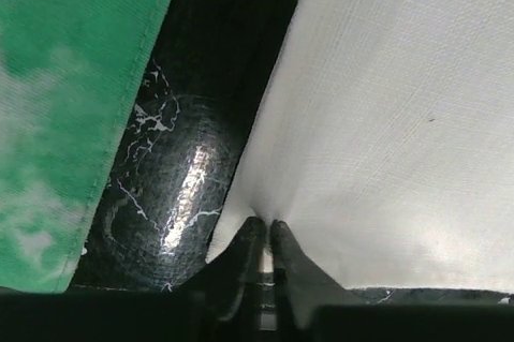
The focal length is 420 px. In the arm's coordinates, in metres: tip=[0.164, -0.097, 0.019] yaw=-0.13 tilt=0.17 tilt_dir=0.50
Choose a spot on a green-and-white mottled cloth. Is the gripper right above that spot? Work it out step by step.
Green-and-white mottled cloth: at (50, 3)
Where the gripper would land: (268, 221)
Error right in the image ~ -0.044 m
Error up in the image ~ 0.084 m
Image right, in the arm's axes = (cos(yaw), sin(yaw)) = (cos(-0.13), sin(-0.13)) = (0.992, -0.130)
Image up, in the arm's axes = (-sin(yaw), cos(yaw)) = (0.130, 0.992)
Move = error right * image right + error up * image up = -0.044 * (0.992, -0.130) + 0.084 * (0.130, 0.992) = (-0.033, 0.089) m
Target = tip + move = (0.164, -0.097) + (-0.033, 0.089) = (0.131, -0.008) m
Distance to move = sqrt((-0.033)**2 + 0.089**2) = 0.095 m
Lined up (within 0.02 m)? 0.095 >= 0.02, so no
